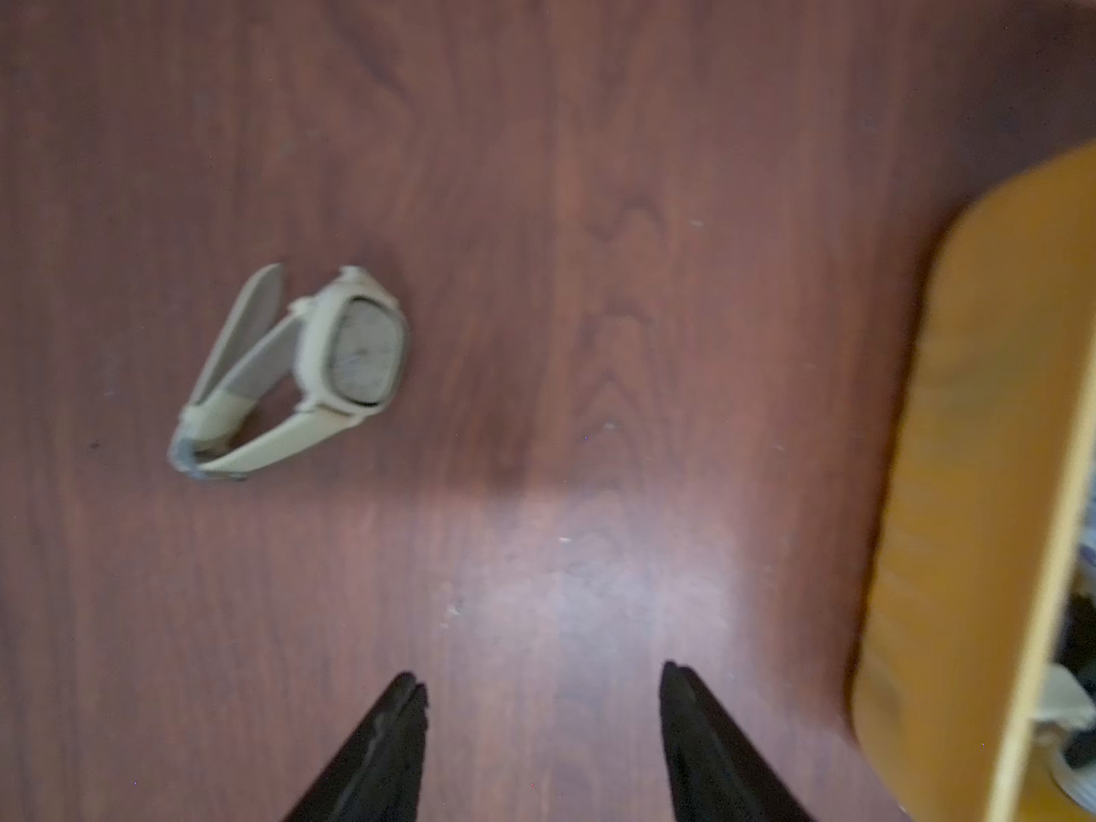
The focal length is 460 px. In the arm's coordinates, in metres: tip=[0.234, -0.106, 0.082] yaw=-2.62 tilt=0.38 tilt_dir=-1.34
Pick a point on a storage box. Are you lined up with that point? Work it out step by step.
Storage box: pixel (968, 463)
Where the gripper would land: (529, 545)
Gap right in the picture: about 0.129 m
Gap up in the picture: about 0.031 m
Picture right, in the arm's axes = (cos(yaw), sin(yaw)) = (cos(-2.62), sin(-2.62)) = (-0.867, -0.498)
Picture up, in the arm's axes = (-sin(yaw), cos(yaw)) = (0.498, -0.867)
Move = gap right * picture right + gap up * picture up = 0.129 * (-0.867, -0.498) + 0.031 * (0.498, -0.867) = (-0.096, -0.091) m
Goal = tip + move = (0.234, -0.106) + (-0.096, -0.091) = (0.138, -0.197) m
Distance to move = sqrt((-0.096)^2 + (-0.091)^2) = 0.132 m
Lined up (within 0.02 m)? 0.132 >= 0.02, so no
